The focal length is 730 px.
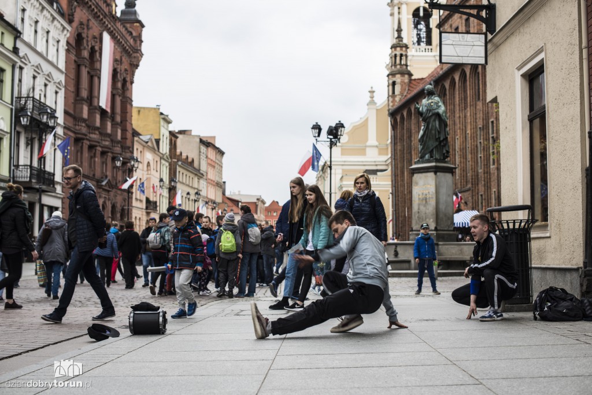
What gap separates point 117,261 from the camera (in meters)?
22.6

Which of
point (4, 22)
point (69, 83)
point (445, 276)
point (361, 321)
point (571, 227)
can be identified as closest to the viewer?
point (361, 321)

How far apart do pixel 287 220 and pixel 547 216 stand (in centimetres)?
428

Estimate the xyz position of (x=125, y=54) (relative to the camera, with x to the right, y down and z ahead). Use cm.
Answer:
(-1524, -1274, 6500)

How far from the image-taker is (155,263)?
1644cm

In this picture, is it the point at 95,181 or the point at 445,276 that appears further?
the point at 95,181

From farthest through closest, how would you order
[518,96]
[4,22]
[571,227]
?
[4,22]
[518,96]
[571,227]

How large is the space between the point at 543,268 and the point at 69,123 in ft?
145

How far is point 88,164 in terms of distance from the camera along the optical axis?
55.6 m

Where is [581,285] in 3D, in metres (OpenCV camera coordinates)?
(3.94, 1.22, 10.06)

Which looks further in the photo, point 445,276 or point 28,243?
point 445,276

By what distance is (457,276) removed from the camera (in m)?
23.4

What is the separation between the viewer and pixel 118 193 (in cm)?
6262

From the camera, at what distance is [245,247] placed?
1502 centimetres

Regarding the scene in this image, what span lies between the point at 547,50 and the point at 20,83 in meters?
35.1

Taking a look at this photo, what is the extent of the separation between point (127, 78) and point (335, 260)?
194 feet

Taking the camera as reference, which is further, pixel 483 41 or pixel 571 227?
pixel 483 41

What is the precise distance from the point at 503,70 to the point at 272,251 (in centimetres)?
838

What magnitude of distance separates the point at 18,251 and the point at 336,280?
20.2 ft

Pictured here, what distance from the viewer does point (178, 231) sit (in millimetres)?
10695

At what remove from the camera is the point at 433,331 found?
8109 mm

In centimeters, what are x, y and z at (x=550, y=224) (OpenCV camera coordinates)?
(405, 42, 1159)

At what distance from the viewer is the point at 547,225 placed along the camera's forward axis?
11.9 meters
